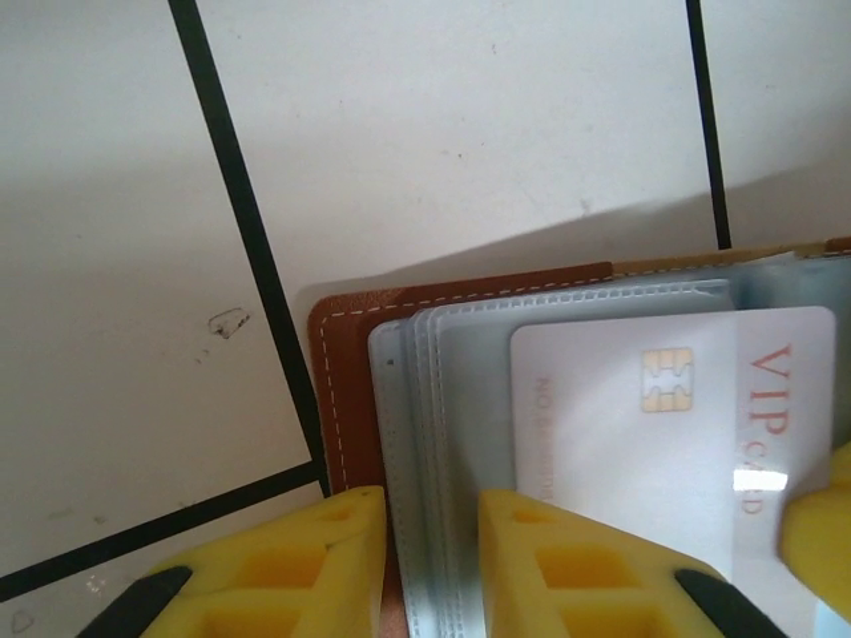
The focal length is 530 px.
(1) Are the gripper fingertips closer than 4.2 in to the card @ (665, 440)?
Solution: yes
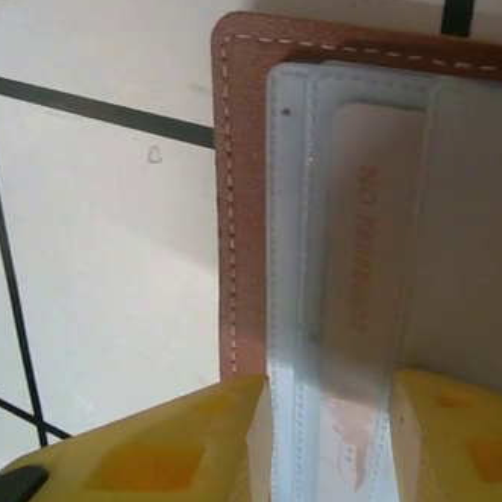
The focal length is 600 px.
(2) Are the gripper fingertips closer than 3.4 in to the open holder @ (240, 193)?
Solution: yes
